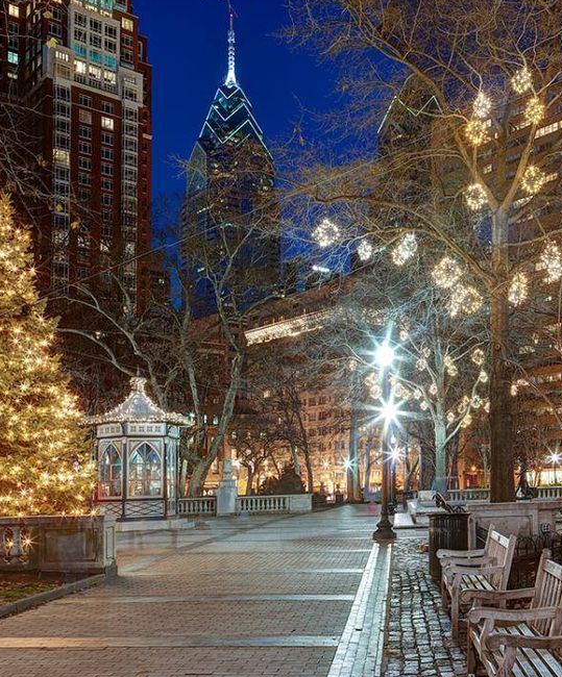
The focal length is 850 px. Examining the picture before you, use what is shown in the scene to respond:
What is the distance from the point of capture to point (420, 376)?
130ft

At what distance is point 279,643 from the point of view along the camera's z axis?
8.98 meters

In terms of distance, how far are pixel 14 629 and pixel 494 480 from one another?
33.8 ft

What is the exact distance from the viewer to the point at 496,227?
17875mm

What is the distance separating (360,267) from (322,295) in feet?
35.3

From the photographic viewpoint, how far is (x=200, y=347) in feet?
129

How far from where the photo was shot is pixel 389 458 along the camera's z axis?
76.2 feet

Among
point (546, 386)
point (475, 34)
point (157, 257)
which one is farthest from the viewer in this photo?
point (546, 386)

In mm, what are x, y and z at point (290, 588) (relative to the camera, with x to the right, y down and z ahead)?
(144, 3886, 13193)

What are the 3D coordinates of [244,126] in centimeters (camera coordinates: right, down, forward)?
(-317, -1837, 7376)

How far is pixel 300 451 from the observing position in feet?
227

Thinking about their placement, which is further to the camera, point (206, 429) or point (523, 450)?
point (523, 450)

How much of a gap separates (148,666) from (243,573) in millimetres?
7556

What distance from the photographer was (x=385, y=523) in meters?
21.3

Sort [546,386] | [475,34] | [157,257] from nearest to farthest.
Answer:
[475,34]
[157,257]
[546,386]

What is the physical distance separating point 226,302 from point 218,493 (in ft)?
27.2

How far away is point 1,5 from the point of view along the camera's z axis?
7.08 m

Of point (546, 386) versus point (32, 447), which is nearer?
point (32, 447)

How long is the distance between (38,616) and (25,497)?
25.3 ft

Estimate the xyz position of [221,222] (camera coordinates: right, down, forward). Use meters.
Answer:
(-2.44, -4.76, 34.83)

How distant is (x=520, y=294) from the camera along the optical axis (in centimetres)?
2034

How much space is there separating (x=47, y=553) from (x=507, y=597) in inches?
357

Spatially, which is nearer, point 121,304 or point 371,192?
point 371,192
